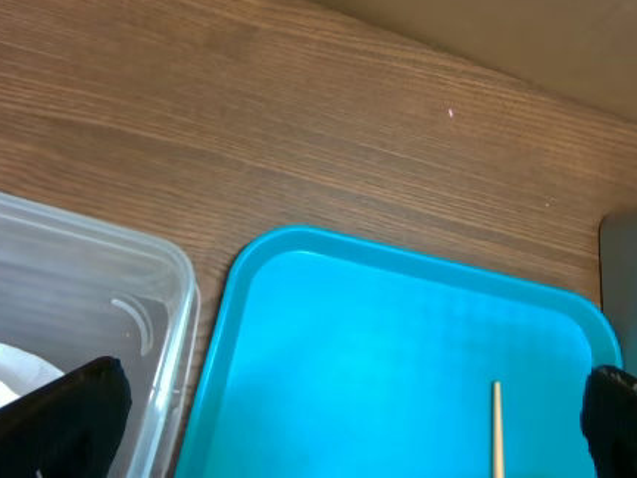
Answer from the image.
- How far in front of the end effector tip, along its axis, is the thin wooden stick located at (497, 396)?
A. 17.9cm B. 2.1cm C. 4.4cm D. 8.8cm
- A.
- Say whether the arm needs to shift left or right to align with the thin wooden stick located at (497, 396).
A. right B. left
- A.
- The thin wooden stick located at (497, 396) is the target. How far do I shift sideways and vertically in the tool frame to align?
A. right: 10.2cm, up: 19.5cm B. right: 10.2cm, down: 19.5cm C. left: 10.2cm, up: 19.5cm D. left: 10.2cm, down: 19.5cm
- B.
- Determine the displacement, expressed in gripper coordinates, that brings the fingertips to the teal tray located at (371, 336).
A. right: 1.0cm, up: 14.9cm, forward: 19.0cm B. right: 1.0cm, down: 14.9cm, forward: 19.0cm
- B.
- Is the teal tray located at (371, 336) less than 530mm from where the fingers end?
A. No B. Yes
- B.
